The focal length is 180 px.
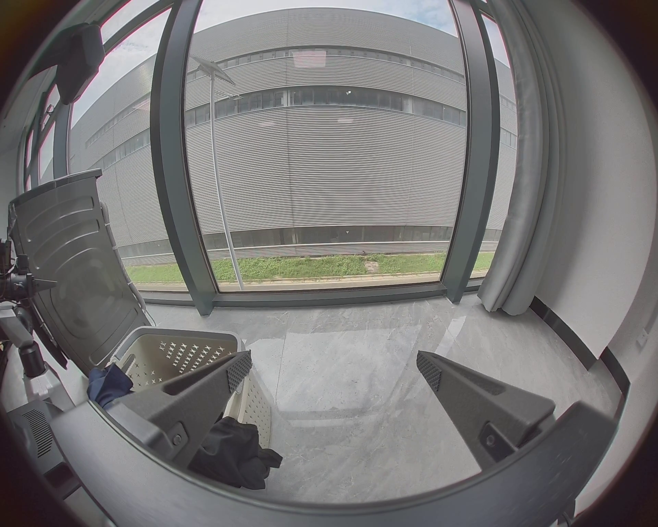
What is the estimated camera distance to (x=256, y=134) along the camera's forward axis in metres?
0.647

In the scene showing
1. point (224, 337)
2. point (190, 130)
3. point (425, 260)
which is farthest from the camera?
point (425, 260)

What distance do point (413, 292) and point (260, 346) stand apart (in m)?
0.870

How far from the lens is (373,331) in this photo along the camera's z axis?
0.804m

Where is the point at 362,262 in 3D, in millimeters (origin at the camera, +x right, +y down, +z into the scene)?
(180, 0, 975)

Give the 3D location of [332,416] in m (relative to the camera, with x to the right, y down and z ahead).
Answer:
(0.009, 0.500, 0.469)

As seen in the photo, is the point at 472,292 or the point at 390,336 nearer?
the point at 390,336

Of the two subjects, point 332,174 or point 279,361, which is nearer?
point 279,361

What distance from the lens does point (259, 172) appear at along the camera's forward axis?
2.383 ft

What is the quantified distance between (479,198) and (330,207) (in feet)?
2.481

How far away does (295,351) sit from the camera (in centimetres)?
71.0

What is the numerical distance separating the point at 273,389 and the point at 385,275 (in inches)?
31.94

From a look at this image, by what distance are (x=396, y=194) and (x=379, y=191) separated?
0.297ft

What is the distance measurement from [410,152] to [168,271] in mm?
1525

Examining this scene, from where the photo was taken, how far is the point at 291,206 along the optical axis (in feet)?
2.658

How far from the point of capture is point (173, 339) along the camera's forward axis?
359 mm

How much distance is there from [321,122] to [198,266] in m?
0.920

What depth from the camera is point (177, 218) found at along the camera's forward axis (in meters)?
0.647

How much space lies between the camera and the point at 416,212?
0.862 metres

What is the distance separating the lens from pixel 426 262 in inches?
39.73

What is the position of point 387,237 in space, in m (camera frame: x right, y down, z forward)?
(0.309, -0.135, 0.917)

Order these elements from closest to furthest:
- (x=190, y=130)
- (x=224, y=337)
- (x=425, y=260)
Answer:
(x=224, y=337), (x=190, y=130), (x=425, y=260)

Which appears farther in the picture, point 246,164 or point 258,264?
point 258,264
